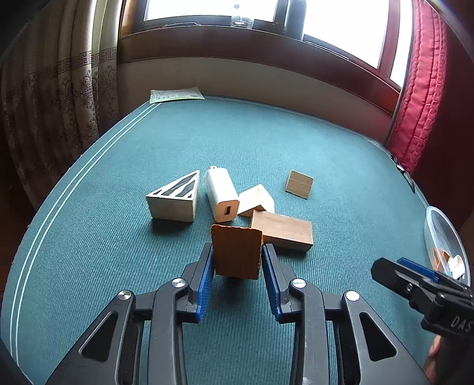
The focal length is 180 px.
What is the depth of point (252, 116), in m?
0.378
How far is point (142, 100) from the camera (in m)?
0.507
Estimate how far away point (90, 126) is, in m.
0.423
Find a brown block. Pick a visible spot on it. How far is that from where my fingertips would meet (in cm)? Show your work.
Where the fingertips would meet: at (236, 247), depth: about 13.1 cm
Brown block: at (236, 246), depth: about 10.2 cm
Forward = object depth - fingertip depth = 10.2 - 13.1 = -2.9 cm
Right of the fingertips: about 0.0 cm
Down from the fingertips: about -0.8 cm
Distance = sqrt(forward^2 + right^2 + down^2) = sqrt((-2.9)^2 + 0.0^2 + (-0.8)^2) = 3.0 cm
